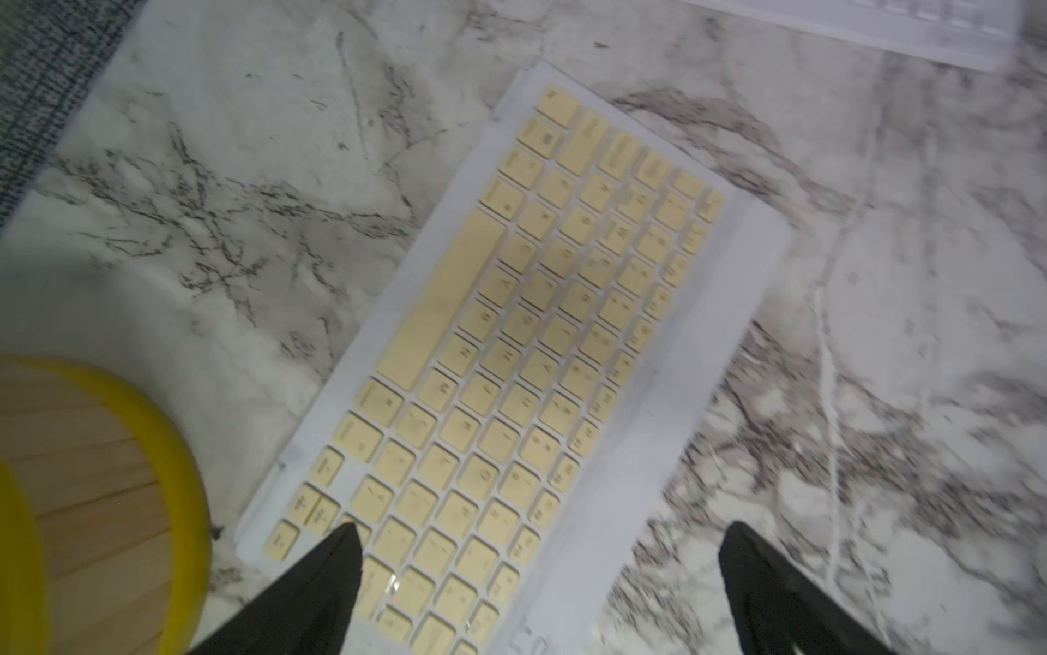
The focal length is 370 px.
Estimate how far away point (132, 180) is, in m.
0.167
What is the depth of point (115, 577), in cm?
13.0
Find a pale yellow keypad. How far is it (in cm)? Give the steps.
Position in the image: (357, 438)
Opposite edges: (339, 426), (375, 448)
Size in the image = √((375 − 339)² + (448 − 426)²) = 42 px
True size ≈ 1.8 cm
Distance from the camera = focal length × true size ÷ size in the image = 370 × 1.8 ÷ 42 = 15.9 cm
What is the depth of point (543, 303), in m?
0.170
